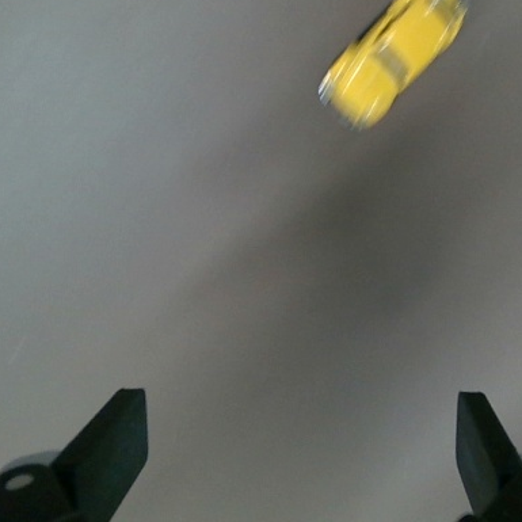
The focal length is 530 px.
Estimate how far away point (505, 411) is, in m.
0.457
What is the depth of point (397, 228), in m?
0.400
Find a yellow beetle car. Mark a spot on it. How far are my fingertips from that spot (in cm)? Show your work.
Where the fingertips would meet: at (304, 401), depth: about 16.4 cm
Yellow beetle car: at (416, 27), depth: about 33.6 cm
Ahead = object depth - fingertip depth = 33.6 - 16.4 = 17.2 cm
Right of the fingertips: about 6.1 cm
Down from the fingertips: about -17.4 cm
Distance = sqrt(ahead^2 + right^2 + down^2) = sqrt(17.2^2 + 6.1^2 + (-17.4)^2) = 25.2 cm
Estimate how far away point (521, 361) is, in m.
0.451
